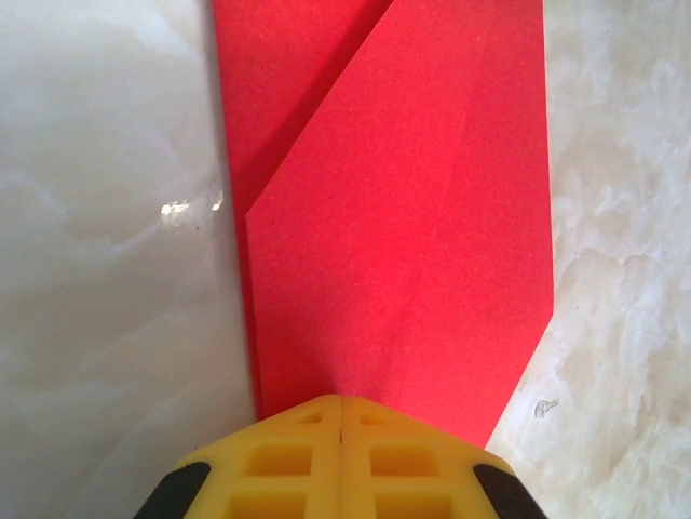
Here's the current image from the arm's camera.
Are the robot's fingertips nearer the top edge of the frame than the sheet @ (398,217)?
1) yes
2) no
2
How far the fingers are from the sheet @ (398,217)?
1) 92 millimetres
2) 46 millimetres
2
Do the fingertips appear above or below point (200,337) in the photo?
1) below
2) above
1
